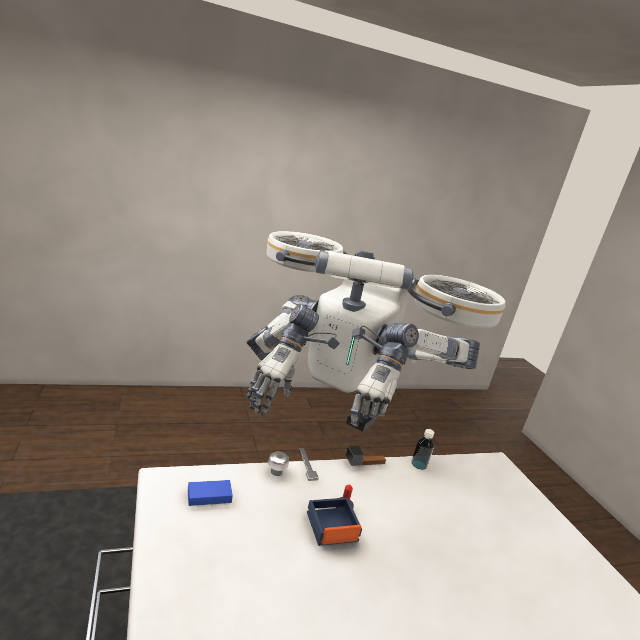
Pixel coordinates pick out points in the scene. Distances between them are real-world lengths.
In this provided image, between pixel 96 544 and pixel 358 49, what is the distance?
2.755 m

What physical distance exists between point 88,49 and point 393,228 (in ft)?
6.377

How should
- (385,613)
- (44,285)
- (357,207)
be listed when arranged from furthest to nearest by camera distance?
(357,207) > (44,285) > (385,613)

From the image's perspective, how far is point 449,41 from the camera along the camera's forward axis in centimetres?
277.9

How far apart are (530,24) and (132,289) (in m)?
2.470

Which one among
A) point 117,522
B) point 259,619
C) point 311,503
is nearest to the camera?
point 259,619

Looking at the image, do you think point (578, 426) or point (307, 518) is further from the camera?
point (578, 426)

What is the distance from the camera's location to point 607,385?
281.9 cm

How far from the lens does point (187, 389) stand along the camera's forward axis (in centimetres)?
311.1

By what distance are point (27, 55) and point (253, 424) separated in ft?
7.296

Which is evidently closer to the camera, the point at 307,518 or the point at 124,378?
the point at 307,518

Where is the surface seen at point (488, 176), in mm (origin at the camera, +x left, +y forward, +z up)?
(-1134, 3166, 965)

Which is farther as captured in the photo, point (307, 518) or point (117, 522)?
point (117, 522)

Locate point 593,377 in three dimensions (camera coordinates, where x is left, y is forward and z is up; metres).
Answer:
(-1.691, 2.911, -0.356)

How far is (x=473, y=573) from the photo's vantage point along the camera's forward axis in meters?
1.172

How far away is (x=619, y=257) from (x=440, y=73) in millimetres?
1525

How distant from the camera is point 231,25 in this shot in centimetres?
239.6

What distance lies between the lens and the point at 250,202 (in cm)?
278.2

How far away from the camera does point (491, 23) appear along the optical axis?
227.0 cm

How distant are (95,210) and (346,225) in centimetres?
146.3

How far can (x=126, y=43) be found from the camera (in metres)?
2.300

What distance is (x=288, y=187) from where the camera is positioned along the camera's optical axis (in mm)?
2810

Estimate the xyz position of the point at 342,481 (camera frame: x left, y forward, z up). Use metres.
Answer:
(-0.067, 1.395, -0.478)
